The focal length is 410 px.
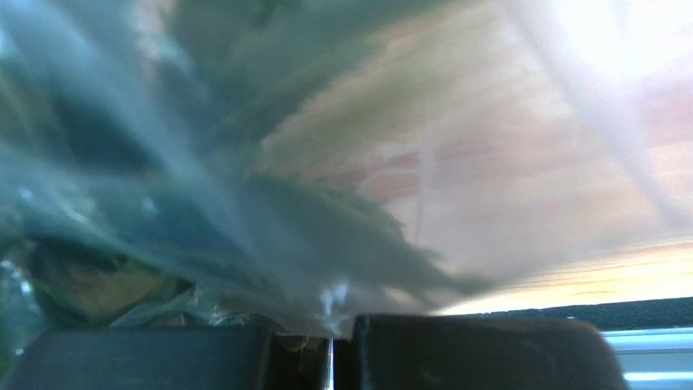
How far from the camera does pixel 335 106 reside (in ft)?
0.388

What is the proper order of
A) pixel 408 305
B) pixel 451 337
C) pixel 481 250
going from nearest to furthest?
pixel 451 337
pixel 481 250
pixel 408 305

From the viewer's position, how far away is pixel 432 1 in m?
0.097

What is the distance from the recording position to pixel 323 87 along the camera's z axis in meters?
0.116

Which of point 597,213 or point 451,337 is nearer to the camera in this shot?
point 451,337

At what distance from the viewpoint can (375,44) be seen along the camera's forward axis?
10.6cm

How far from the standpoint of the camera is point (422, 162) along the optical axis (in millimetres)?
122

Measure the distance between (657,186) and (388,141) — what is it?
72 millimetres

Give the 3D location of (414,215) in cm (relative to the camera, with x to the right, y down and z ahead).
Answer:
(2.2, 0.7, 13.4)

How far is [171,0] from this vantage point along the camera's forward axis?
0.363 ft

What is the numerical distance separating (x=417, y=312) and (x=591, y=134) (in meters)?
0.090

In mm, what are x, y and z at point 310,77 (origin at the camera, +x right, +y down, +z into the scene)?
(-10, -33, 115)

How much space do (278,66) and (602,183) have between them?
95 millimetres

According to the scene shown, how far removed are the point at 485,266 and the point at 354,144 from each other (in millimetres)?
62

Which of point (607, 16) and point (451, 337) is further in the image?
point (607, 16)

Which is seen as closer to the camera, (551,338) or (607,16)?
(551,338)

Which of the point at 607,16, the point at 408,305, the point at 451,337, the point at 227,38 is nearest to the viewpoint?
the point at 451,337

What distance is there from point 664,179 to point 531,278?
0.159 ft

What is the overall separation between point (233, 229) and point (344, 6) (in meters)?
0.085

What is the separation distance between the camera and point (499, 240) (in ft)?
0.435

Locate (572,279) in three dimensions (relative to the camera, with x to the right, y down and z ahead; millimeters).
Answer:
(74, 28, 135)

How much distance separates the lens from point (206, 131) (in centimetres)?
13.2

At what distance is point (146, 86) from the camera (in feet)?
0.418
